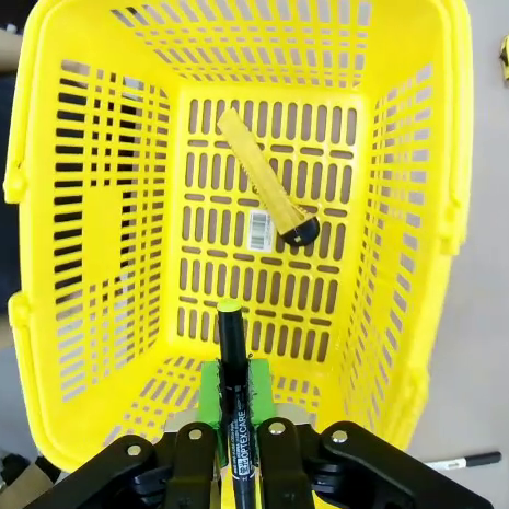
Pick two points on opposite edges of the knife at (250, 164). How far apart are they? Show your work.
Actual size ≈ 14.0 cm
Opposite edges: (219, 122), (309, 242)
Size in pixels = sqrt((309 - 219)^2 + (242 - 122)^2) = 150 px
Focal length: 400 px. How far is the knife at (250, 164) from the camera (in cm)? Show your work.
Distance from the camera = focal length * actual size / size in pixels = 400 * 14.0 / 150 = 37.3 cm
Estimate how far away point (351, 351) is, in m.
0.322
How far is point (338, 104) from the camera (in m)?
0.327
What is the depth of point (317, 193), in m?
0.354
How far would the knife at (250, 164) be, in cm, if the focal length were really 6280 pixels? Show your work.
Distance from the camera = focal length * actual size / size in pixels = 6280 * 14.0 / 150 = 586.1 cm
